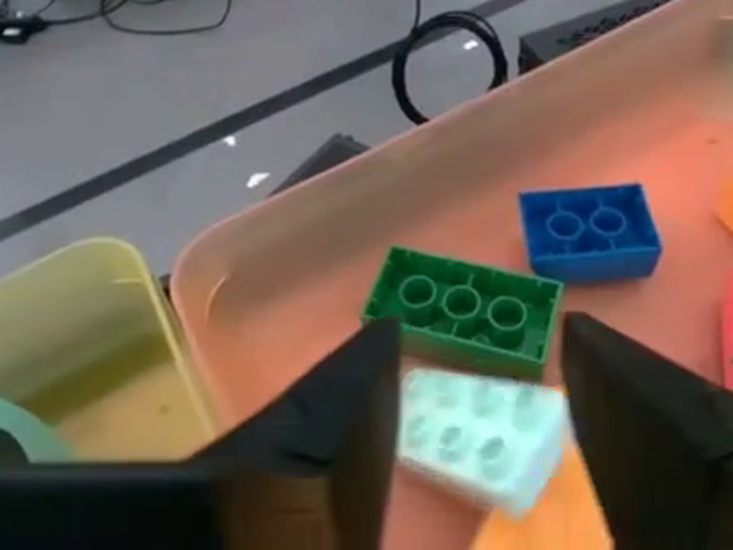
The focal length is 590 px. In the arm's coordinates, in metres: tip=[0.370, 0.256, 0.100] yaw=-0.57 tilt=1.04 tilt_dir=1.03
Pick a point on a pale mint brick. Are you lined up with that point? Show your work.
Pale mint brick: pixel (472, 431)
Where the gripper would land if it went straight down: (469, 457)
Offset right in the picture ≈ 0.001 m
Offset up in the picture ≈ 0.009 m
Picture right, in the arm's axes = (cos(yaw), sin(yaw)) = (cos(-0.57), sin(-0.57)) = (0.842, -0.540)
Picture up, in the arm's axes = (-sin(yaw), cos(yaw)) = (0.540, 0.842)
Move = offset right * picture right + offset up * picture up = 0.001 * (0.842, -0.540) + 0.009 * (0.540, 0.842) = (0.006, 0.007) m
Target = tip + move = (0.370, 0.256) + (0.006, 0.007) = (0.376, 0.263) m
Distance to move = sqrt(0.006^2 + 0.007^2) = 0.009 m
Lined up (within 0.02 m)? 0.009 < 0.02, so yes
